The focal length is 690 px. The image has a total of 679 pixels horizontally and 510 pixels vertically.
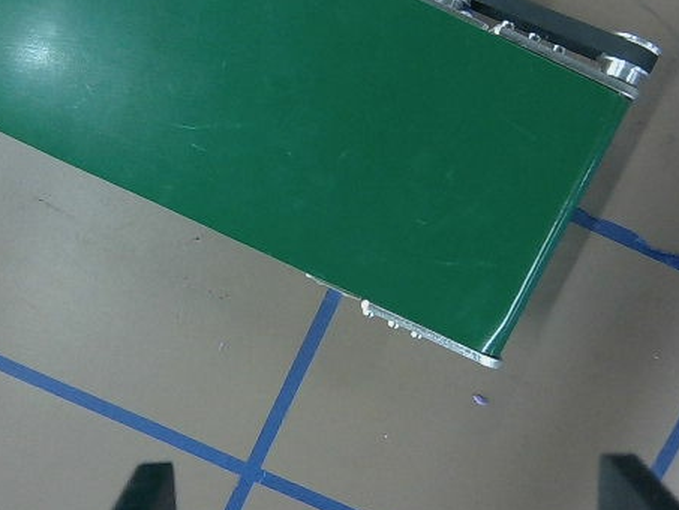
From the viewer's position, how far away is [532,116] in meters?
0.34

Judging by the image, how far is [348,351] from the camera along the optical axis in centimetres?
44.2

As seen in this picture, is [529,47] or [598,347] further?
[598,347]

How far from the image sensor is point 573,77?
0.34 m

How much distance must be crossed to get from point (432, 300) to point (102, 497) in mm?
267

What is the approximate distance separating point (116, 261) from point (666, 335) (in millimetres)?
346

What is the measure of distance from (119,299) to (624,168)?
32.1cm

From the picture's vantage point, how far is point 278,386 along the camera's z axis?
1.468ft

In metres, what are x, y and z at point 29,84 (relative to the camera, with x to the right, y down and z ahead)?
(-0.157, -0.086, 0.345)

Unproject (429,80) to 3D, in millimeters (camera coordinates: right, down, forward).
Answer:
(45, -87, 342)

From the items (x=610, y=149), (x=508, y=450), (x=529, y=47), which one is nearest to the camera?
(x=529, y=47)

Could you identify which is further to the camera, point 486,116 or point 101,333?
point 101,333

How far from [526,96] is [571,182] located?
49mm

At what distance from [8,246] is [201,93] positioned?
0.592 feet

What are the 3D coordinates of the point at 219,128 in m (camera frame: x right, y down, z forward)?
(-0.061, -0.064, 0.348)

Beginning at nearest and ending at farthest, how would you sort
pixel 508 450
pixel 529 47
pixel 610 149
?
pixel 529 47 → pixel 610 149 → pixel 508 450

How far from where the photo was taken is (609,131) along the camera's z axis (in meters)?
0.34

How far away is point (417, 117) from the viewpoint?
346mm

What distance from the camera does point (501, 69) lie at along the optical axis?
0.34m

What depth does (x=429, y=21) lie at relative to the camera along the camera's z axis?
336mm

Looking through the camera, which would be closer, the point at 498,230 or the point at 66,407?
the point at 498,230

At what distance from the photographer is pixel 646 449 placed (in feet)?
1.48

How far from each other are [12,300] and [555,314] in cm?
34.1
